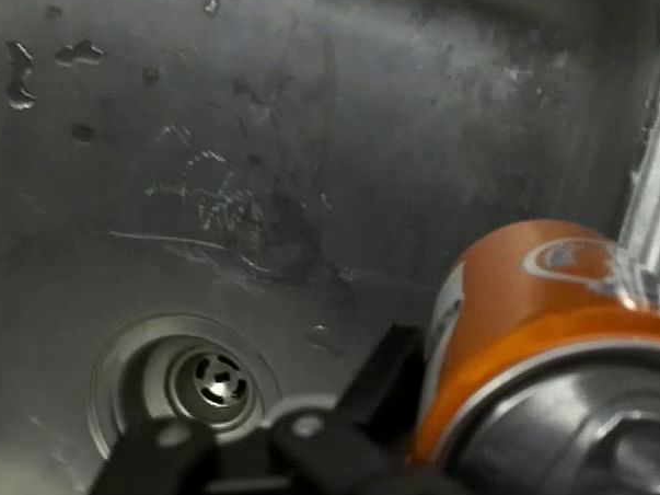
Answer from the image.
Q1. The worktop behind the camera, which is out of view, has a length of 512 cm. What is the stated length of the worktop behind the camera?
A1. It is 512 cm.

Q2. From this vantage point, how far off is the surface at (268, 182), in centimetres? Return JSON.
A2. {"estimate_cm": 41.5}

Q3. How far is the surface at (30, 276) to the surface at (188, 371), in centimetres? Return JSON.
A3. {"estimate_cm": 10.2}

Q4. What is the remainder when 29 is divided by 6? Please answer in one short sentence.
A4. The remainder is 5.

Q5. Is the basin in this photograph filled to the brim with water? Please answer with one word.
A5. No

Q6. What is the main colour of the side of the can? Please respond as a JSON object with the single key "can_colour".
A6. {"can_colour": "orange"}

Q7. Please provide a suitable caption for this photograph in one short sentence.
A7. A can rests beside black gripper parts in a scratched metal sink.

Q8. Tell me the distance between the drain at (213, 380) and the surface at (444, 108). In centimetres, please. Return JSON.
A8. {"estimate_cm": 21.2}

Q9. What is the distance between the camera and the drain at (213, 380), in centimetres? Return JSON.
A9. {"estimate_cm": 47.7}

